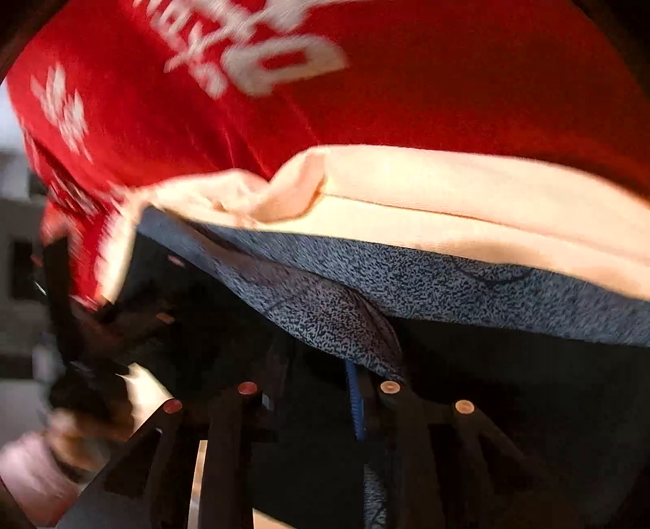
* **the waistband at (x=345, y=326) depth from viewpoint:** 4.1 inches
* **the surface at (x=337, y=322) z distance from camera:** 4.2 inches
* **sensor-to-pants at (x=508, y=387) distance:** 3.4 inches
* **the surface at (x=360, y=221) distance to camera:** 5.7 inches
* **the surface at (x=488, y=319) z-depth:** 3.8 inches
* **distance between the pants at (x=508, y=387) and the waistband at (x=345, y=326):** 3.4 inches
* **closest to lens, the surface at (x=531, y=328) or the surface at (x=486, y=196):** the surface at (x=531, y=328)
